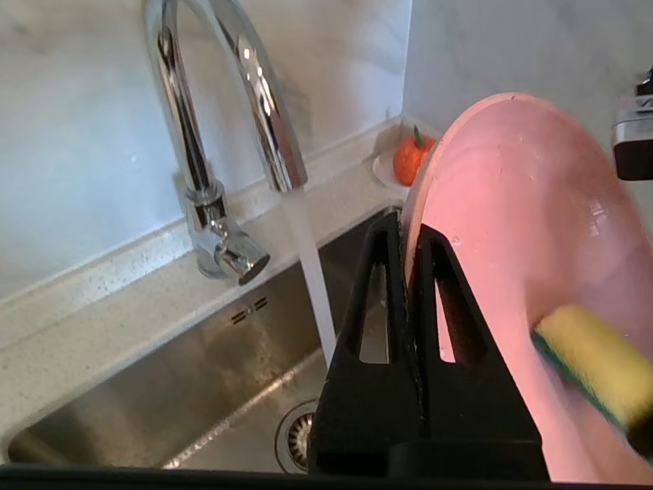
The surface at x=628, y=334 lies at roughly 8in from the camera.
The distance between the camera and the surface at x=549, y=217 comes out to 8in.
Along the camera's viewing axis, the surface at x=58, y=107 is 16in out.
